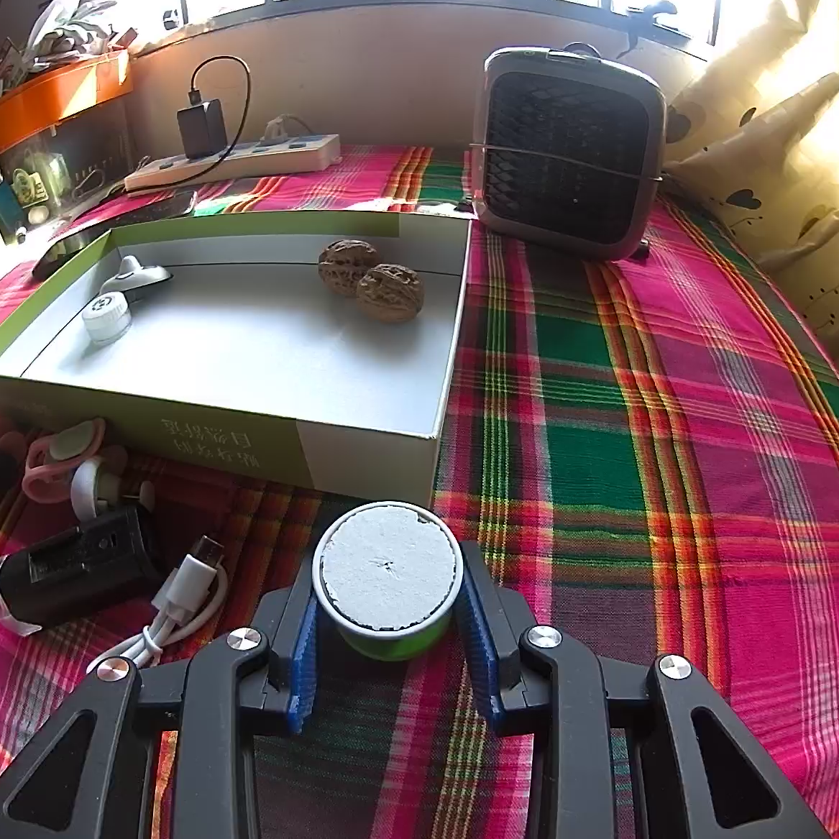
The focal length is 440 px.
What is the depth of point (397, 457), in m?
0.12
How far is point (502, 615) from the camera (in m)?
0.08
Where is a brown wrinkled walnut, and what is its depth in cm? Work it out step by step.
Pixel: (389, 292)
Edges: (356, 293), (423, 293)
Span in the image = 423 - 356 = 67 px
Physical span ≈ 2.9 cm
Distance from the camera = focal length · physical span / span in the image = 440 · 2.9 / 67 = 19.0 cm
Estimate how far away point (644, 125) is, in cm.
16.4
